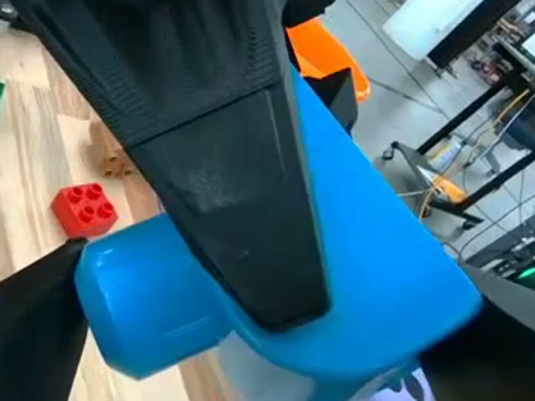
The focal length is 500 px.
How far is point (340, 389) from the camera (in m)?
0.075
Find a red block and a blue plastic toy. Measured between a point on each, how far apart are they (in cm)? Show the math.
Red block: at (83, 208), depth ≈ 32.9 cm
Blue plastic toy: at (160, 311), depth ≈ 8.0 cm
Gap in the image plane ≈ 7.1 cm
Depth gap = 32.9 - 8.0 = 24.9 cm
Straight-line distance = √(gap in the image plane² + depth gap²) = √(7.1² + 24.9²) = 25.9 cm
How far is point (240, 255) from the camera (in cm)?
7.4
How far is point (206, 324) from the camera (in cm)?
8.1
